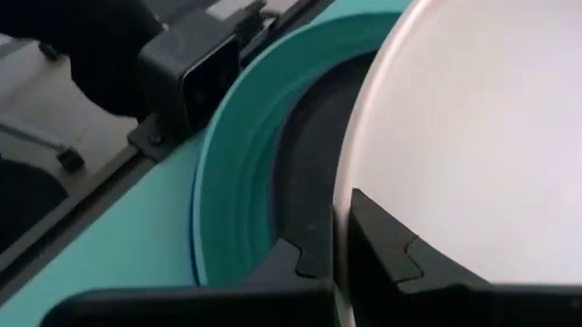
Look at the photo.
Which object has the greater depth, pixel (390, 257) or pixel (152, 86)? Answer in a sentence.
Pixel (152, 86) lies farther out.

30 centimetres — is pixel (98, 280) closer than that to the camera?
Yep

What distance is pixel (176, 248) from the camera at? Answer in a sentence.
I'd say 17.7 centimetres.

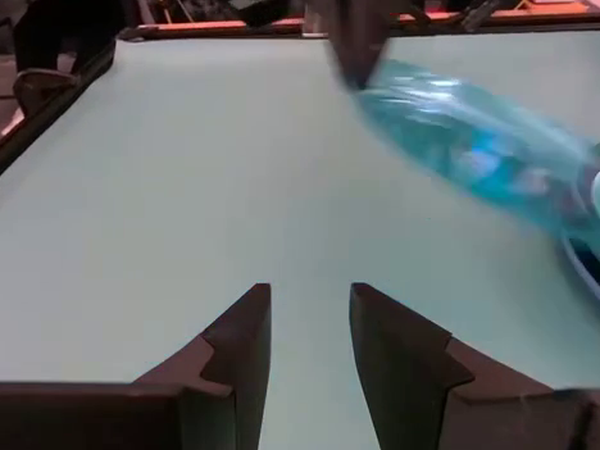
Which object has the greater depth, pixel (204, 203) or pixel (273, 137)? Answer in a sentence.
Pixel (273, 137) lies farther out.

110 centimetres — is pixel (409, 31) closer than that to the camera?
Yep

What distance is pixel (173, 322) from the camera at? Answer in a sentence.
I'd say 25.4 centimetres.

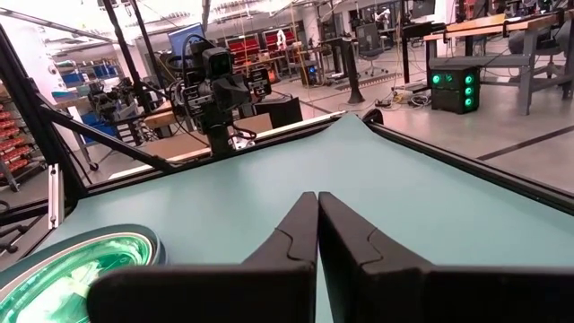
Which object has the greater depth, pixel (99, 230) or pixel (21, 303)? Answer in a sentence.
Pixel (99, 230) lies farther out.

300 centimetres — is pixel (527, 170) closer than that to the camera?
Yep

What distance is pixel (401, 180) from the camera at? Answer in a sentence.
I'd say 47.4 centimetres.

